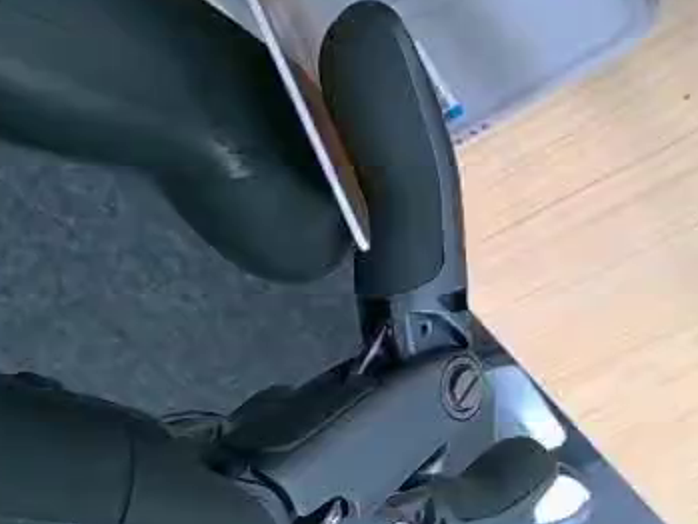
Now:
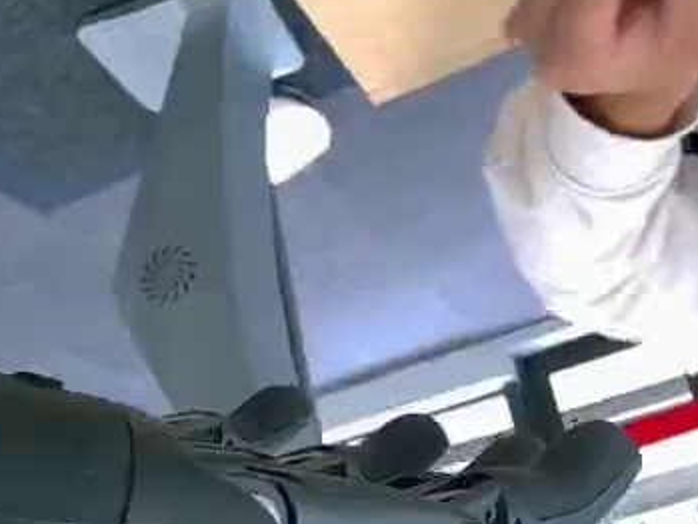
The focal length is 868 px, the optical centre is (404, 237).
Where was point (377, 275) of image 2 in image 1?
out of view
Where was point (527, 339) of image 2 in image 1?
out of view
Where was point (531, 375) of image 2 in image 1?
out of view
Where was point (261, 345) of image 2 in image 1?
out of view
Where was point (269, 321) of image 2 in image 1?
out of view
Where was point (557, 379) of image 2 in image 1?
out of view
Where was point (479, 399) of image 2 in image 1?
out of view
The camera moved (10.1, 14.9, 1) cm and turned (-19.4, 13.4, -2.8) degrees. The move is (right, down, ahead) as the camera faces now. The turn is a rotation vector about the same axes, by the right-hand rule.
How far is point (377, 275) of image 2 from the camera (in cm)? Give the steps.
In image 1: out of view, so can't triangulate
Depth: about 264.6 cm
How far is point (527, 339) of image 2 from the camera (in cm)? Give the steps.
In image 1: out of view, so can't triangulate
Depth: about 342.4 cm
